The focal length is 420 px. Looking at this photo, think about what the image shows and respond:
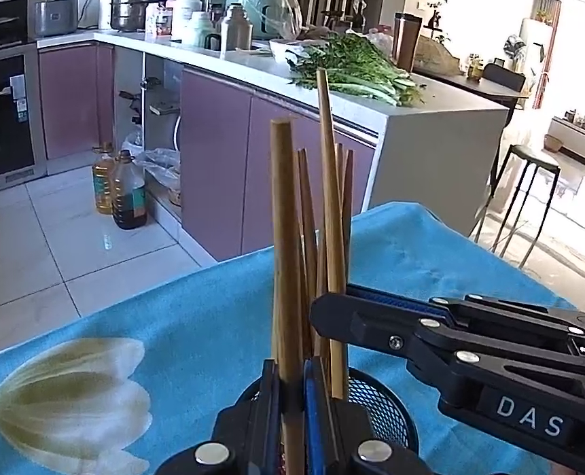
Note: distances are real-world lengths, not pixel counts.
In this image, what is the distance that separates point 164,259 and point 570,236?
116.49 inches

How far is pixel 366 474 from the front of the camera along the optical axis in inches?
2.88

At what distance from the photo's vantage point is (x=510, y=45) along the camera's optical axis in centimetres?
464.7

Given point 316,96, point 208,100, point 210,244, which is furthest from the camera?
point 210,244

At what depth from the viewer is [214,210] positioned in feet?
4.569

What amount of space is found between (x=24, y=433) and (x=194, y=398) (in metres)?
0.141

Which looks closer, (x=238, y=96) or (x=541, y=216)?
(x=238, y=96)

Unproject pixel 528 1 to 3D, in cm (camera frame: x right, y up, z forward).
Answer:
(333.3, 342.0, 458.2)

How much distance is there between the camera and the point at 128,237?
1731 mm

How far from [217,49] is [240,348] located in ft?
4.009

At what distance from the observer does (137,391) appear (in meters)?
0.297

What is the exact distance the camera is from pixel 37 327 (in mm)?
1229

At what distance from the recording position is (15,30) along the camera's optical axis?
1758 mm

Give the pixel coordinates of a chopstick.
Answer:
(285,261)

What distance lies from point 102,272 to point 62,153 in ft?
3.421

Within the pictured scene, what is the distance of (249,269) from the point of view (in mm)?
429

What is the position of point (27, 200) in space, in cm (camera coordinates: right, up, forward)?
(-138.9, 21.4, 188.4)

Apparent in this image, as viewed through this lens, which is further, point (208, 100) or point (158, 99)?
point (158, 99)
